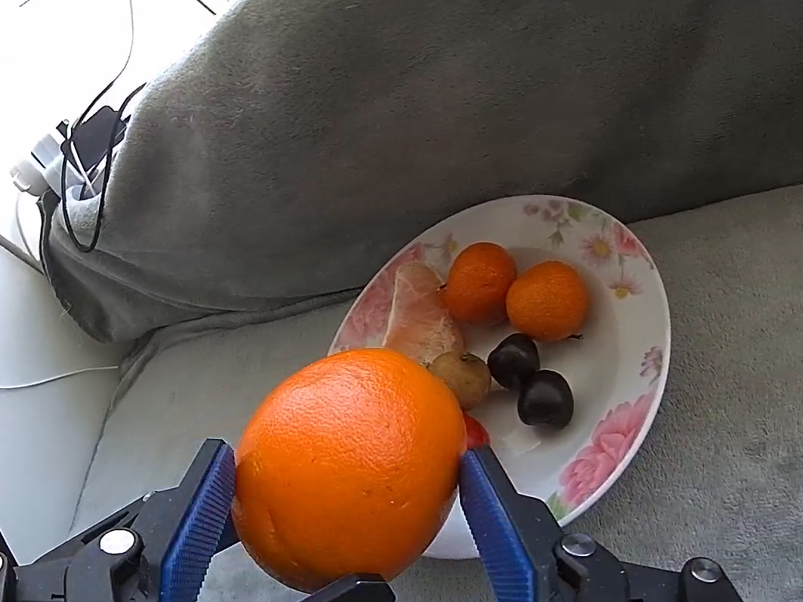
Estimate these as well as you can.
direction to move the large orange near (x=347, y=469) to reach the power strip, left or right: left
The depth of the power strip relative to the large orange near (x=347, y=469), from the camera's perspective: farther.
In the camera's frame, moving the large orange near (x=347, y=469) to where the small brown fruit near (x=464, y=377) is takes 4.9 centimeters right, 1.3 centimeters up and 8.4 centimeters forward.
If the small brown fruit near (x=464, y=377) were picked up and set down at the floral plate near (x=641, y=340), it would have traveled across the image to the right.
